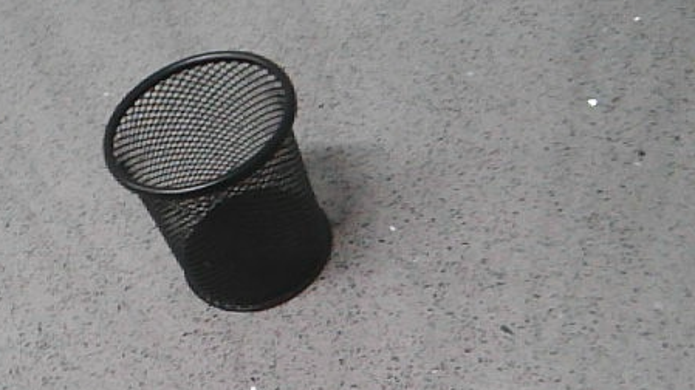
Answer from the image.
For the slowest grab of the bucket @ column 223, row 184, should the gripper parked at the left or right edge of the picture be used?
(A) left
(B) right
B
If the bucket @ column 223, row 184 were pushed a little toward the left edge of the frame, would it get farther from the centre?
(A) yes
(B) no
A
